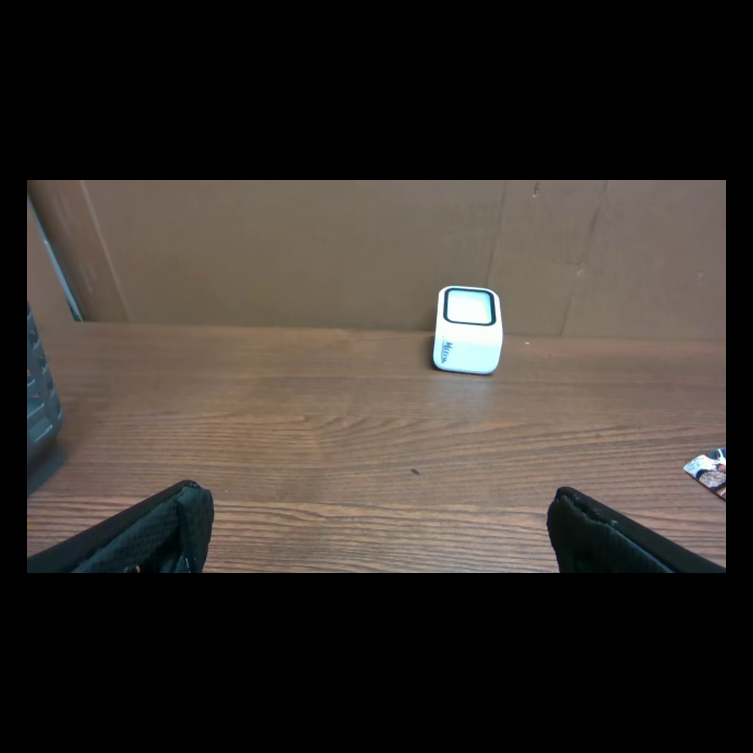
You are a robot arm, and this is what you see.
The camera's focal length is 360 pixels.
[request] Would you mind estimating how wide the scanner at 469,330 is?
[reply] 8.9 centimetres.
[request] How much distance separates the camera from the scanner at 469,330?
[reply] 48.0 centimetres.
